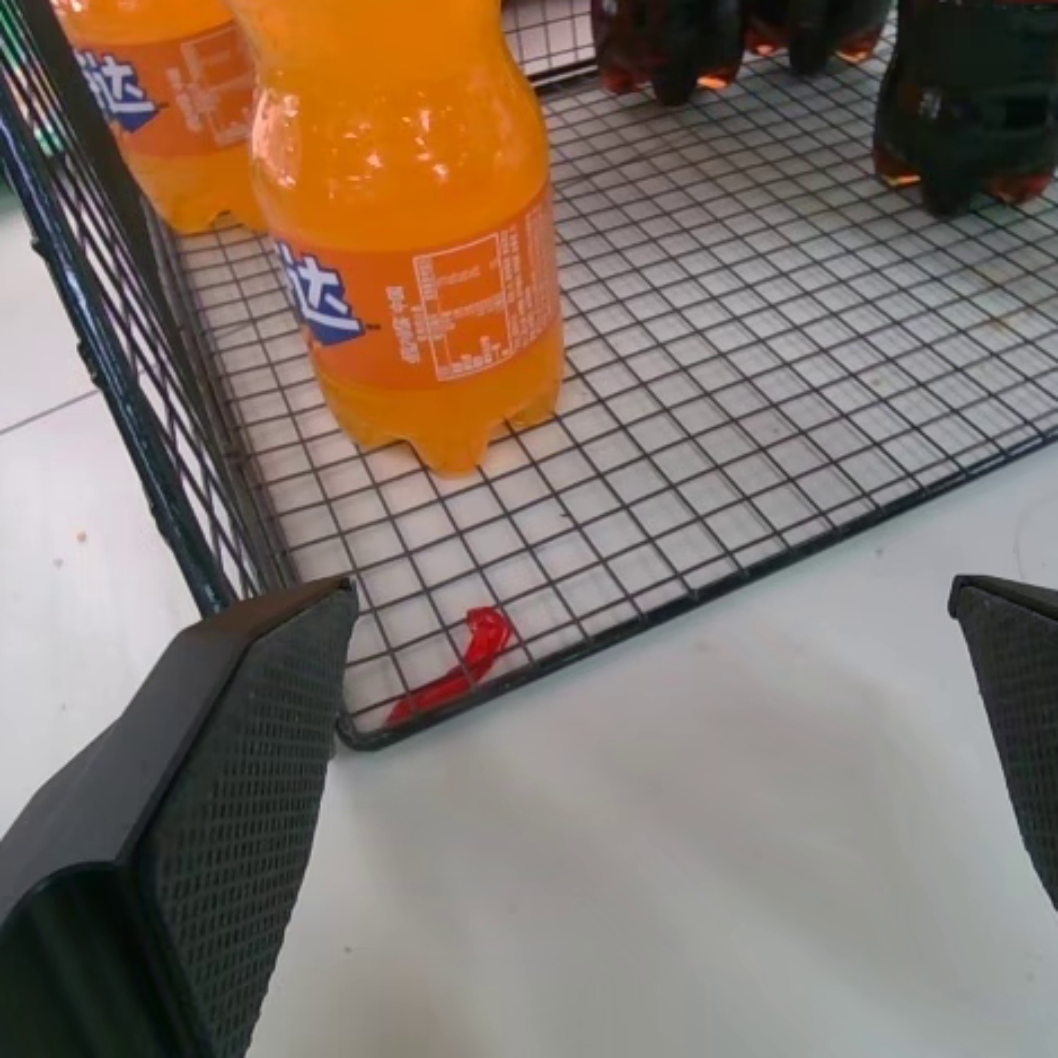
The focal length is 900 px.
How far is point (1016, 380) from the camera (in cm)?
22.8
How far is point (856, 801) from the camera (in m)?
0.159
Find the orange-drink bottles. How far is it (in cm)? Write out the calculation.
Position in the image: (409, 226)
Edge pixels: (273, 238), (548, 185)
Apparent span = sqrt((548 - 273)**2 + (238 - 185)**2) = 280 px
Real span ~ 5.7 cm
Depth = focal length * real span / apparent span = 900 * 5.7 / 280 = 18.3 cm
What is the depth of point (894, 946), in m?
0.142
